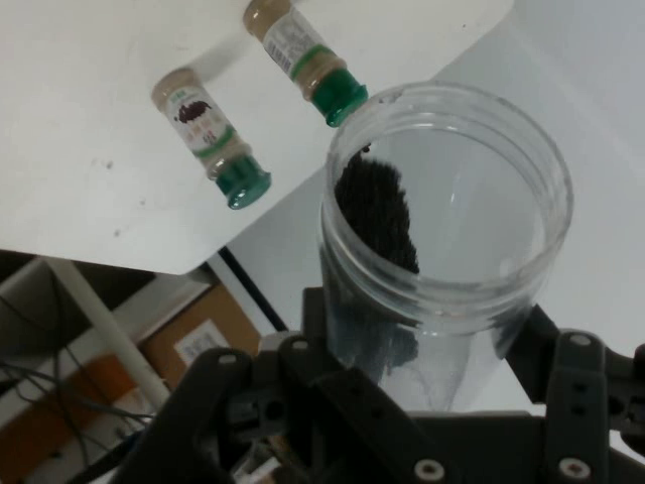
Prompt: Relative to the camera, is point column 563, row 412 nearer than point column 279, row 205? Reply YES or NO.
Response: YES

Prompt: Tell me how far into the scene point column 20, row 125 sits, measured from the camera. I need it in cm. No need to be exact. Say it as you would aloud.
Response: Thirty-seven centimetres

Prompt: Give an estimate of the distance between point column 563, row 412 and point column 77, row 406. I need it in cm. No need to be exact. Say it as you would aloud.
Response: One hundred fifty centimetres

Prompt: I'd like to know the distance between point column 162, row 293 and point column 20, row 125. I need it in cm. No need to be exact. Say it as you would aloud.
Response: Ninety-two centimetres

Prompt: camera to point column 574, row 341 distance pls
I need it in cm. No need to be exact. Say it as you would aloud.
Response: Fifteen centimetres

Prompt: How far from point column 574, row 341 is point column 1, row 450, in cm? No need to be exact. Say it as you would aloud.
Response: One hundred sixty-three centimetres

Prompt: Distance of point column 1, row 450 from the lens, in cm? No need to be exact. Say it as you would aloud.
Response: One hundred forty-seven centimetres

